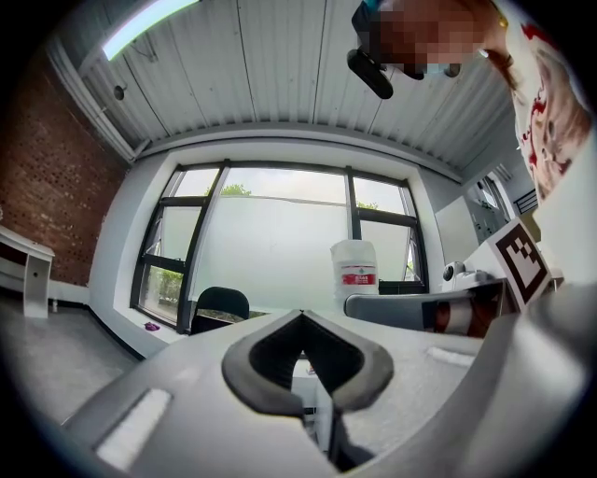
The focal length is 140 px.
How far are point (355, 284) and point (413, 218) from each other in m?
1.517

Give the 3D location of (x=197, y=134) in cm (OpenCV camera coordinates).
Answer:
(-135.5, -138.4, 137.2)

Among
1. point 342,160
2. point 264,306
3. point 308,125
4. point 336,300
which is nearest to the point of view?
point 336,300

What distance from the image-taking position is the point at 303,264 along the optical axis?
1353 mm

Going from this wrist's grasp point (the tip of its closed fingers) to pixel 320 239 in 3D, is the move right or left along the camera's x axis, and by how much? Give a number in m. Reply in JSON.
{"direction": "right", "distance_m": 0.208}

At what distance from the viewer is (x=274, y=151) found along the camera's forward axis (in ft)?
5.163

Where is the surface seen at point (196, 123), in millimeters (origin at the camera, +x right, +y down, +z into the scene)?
(-1400, -1570, 1334)

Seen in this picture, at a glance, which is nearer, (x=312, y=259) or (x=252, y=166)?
(x=312, y=259)

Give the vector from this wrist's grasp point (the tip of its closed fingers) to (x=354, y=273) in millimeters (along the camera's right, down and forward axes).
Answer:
(270, 120, 572)

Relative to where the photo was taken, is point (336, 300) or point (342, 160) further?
point (342, 160)

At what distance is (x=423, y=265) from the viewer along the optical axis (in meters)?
1.312

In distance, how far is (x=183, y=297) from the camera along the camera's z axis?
108.5cm

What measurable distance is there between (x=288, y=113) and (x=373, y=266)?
1821mm

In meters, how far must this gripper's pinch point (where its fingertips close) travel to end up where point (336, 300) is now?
0.691

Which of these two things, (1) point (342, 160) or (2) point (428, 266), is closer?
(2) point (428, 266)

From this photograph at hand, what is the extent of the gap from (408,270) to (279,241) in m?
1.526

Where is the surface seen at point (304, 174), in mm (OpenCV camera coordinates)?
(65, -838, 1721)

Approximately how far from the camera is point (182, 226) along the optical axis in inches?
58.82

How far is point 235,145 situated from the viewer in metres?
1.467

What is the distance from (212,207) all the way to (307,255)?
1.230 metres

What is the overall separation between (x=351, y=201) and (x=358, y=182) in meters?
0.459

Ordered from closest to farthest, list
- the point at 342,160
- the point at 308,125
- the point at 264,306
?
the point at 264,306, the point at 308,125, the point at 342,160

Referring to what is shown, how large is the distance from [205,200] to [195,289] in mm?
1011

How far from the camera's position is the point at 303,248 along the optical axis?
140.3 centimetres

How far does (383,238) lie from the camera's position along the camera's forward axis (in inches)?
59.12

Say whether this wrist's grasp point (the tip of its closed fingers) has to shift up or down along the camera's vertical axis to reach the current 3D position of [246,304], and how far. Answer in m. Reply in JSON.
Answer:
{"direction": "down", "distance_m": 0.434}

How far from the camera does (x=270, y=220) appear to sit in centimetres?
149.3
